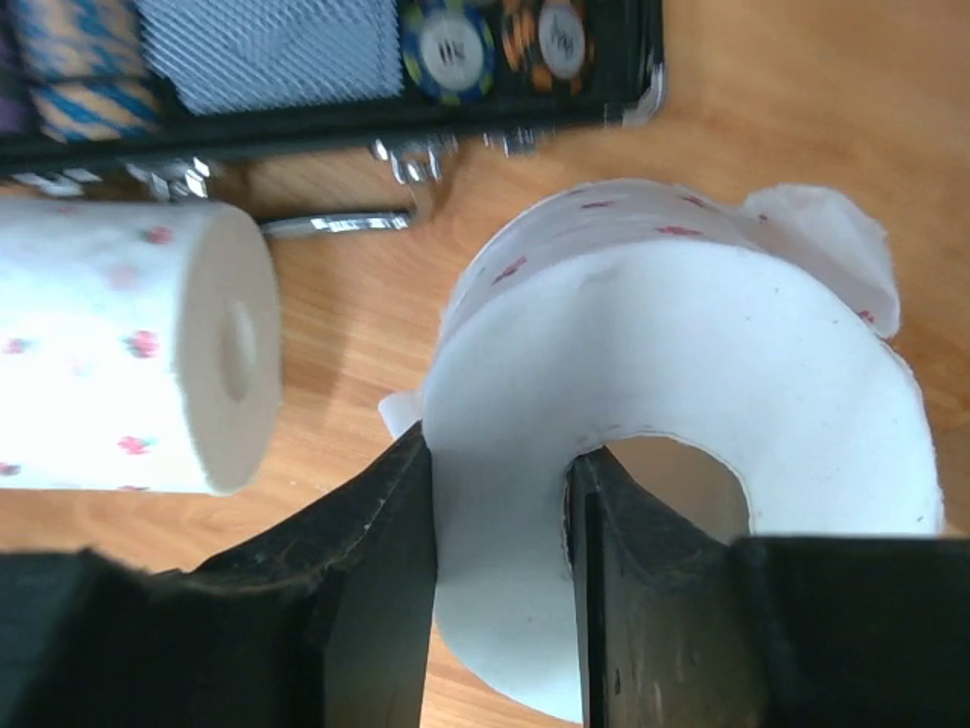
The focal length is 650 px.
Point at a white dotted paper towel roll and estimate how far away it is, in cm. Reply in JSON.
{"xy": [91, 311], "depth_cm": 20.3}
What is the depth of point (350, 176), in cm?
29.2
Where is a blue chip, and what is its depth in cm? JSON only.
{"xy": [447, 41], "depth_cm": 26.0}
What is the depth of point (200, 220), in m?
0.225
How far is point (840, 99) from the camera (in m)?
0.299
